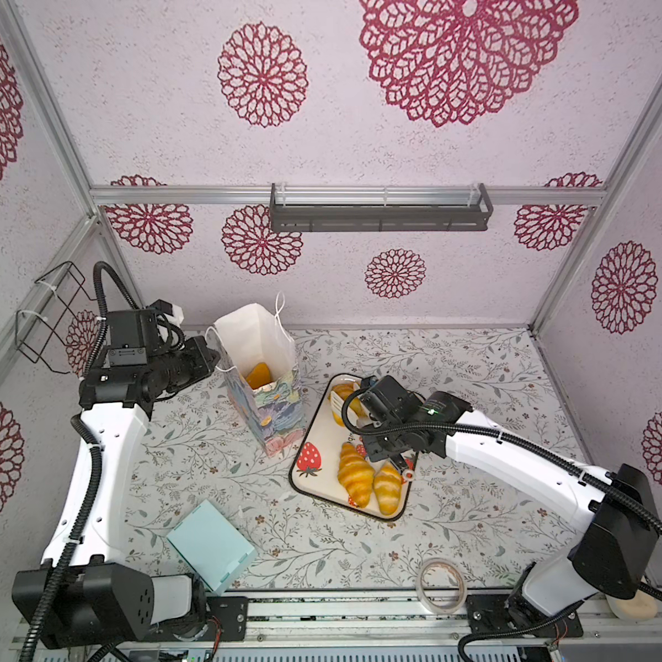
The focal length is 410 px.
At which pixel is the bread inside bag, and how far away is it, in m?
(261, 374), 1.042 m
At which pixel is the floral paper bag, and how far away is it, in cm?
(254, 345), 101.7 cm
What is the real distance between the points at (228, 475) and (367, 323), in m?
0.62
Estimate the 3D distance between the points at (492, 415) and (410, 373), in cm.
23.7
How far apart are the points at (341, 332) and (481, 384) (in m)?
0.42
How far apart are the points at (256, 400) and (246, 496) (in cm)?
26.1
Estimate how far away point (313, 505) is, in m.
0.90
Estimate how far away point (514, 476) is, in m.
0.50
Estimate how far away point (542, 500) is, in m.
0.49
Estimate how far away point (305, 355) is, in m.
1.18
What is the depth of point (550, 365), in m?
1.22
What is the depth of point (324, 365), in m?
1.16
